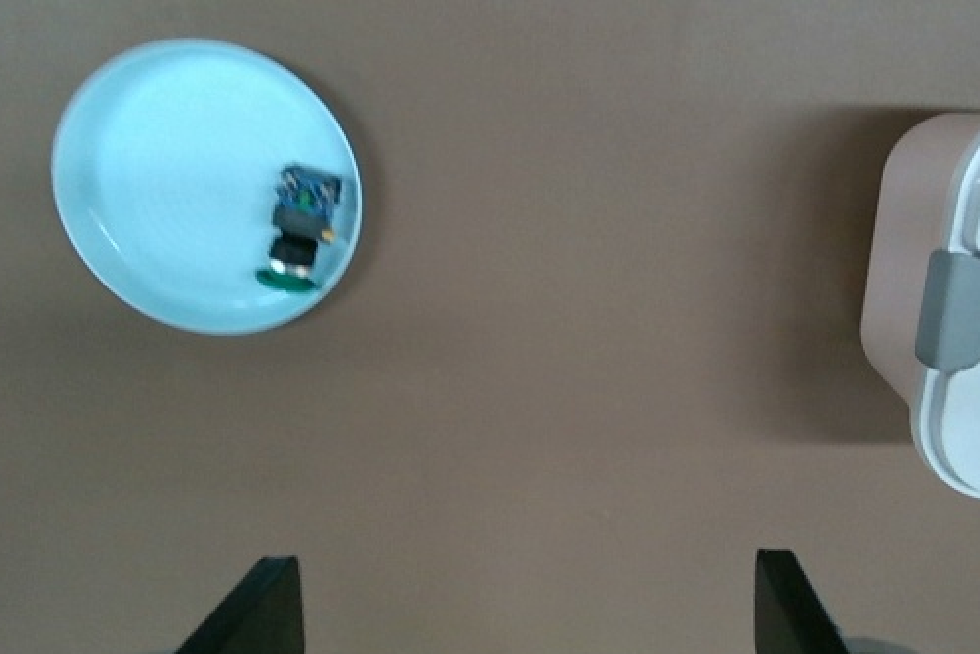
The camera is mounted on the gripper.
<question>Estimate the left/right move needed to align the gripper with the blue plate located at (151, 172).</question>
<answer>Roughly 267 millimeters left.</answer>
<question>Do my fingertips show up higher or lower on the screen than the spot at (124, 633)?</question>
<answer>In the picture, the fingertips appear higher than the spot at (124, 633).</answer>
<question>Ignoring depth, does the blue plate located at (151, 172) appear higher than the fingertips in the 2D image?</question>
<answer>Yes.</answer>
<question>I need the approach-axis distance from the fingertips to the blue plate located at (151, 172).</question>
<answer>Around 335 millimeters forward.</answer>
